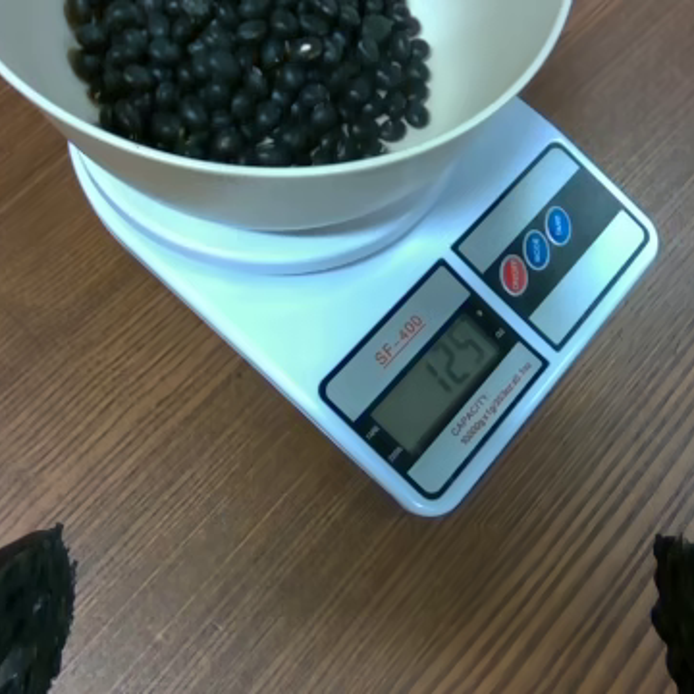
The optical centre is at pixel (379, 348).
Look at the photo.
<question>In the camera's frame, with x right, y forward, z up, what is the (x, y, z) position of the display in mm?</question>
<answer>(25, 222, -7)</answer>
